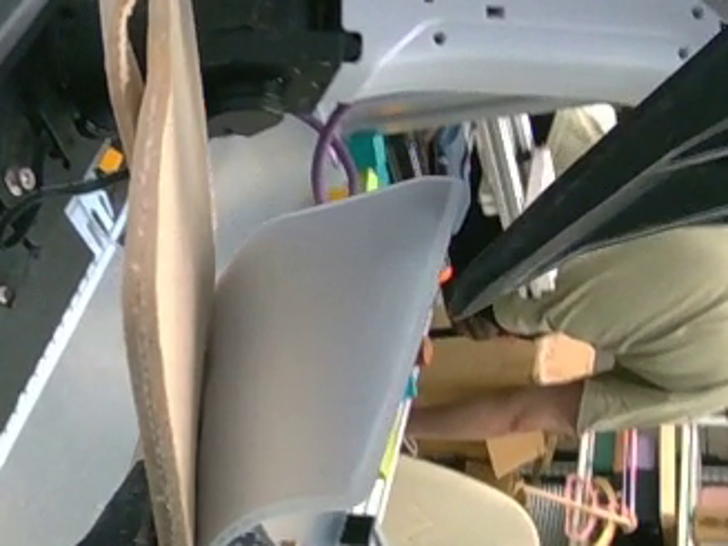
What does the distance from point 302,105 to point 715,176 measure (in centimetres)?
26.5

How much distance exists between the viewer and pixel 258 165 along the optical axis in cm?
68.7

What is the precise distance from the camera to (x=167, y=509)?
9.3 centimetres

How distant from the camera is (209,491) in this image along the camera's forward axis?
0.099m

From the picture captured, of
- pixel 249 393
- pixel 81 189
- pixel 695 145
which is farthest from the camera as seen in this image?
pixel 81 189

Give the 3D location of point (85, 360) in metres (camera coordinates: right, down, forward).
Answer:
(-0.144, 0.045, 0.477)

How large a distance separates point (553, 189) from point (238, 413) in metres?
0.075

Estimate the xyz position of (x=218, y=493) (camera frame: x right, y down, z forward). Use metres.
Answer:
(-0.016, 0.023, 0.099)

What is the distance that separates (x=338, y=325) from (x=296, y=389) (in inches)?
0.43

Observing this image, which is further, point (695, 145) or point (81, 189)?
point (81, 189)

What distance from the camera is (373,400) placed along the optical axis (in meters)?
0.107

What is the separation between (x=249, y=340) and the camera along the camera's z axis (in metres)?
0.112

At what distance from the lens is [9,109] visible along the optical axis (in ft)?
1.399

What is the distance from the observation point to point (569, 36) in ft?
1.434

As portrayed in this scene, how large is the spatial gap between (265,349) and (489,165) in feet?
4.157

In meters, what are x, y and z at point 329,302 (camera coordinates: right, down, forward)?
(-0.005, 0.004, 0.115)

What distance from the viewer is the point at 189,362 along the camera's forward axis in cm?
10.3

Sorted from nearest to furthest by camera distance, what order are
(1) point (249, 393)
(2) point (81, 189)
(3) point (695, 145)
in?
(1) point (249, 393) → (3) point (695, 145) → (2) point (81, 189)

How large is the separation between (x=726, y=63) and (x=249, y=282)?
7.7cm

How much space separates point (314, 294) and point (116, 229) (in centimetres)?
41.5

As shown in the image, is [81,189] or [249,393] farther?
[81,189]

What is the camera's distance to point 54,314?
0.454m
